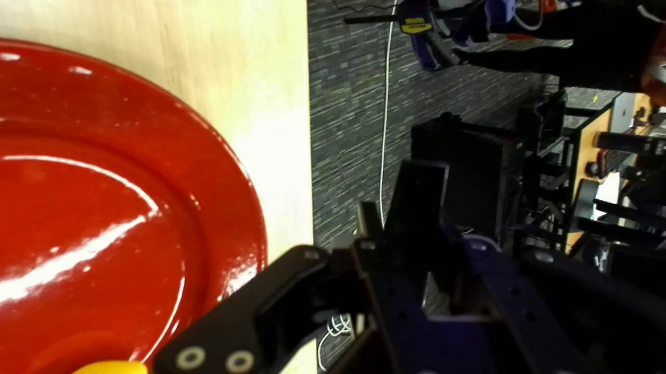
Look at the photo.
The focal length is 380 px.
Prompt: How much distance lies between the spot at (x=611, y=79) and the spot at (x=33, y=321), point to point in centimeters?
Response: About 157 cm.

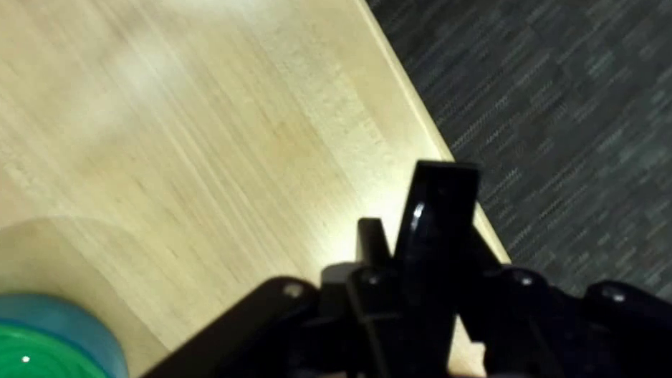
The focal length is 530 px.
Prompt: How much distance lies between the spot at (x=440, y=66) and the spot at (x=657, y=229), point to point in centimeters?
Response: About 78 cm.

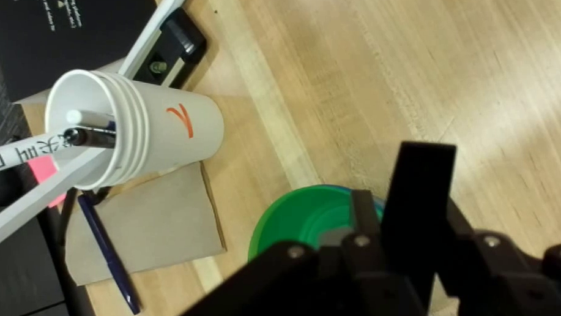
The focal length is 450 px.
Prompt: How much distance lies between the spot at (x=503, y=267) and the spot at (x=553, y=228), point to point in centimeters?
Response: About 18 cm.

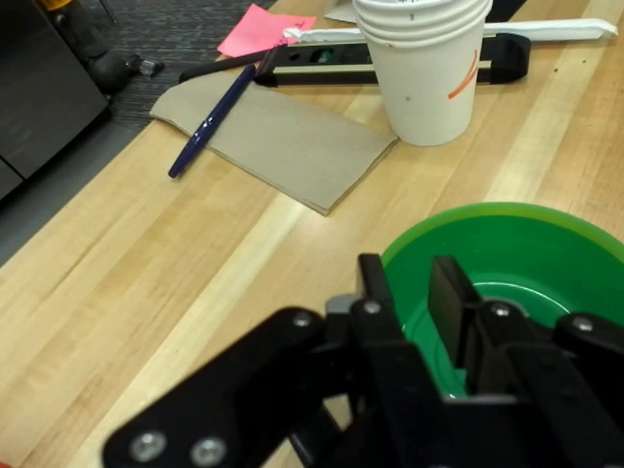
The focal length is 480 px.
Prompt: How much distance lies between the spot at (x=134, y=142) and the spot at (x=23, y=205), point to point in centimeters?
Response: About 229 cm.

